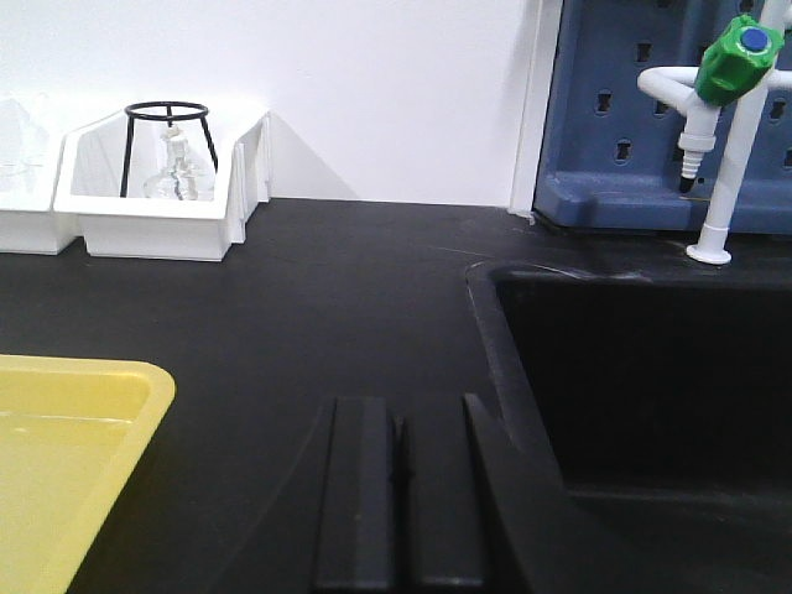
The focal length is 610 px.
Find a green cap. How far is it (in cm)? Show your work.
Position in the image: (730, 74)
Edge pixels: (714, 42), (759, 81)
Size in the image = sqrt((759 - 714)^2 + (81 - 42)^2) = 60 px
Real size: about 3.9 cm
Depth = focal length * real size / size in the image = 610 * 3.9 / 60 = 39.6 cm
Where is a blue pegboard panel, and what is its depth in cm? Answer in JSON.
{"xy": [619, 111], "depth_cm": 73.1}
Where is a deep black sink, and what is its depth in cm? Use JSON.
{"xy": [644, 385], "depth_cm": 65.6}
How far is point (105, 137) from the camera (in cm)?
63.2
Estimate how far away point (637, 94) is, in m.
0.72
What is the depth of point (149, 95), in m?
0.75
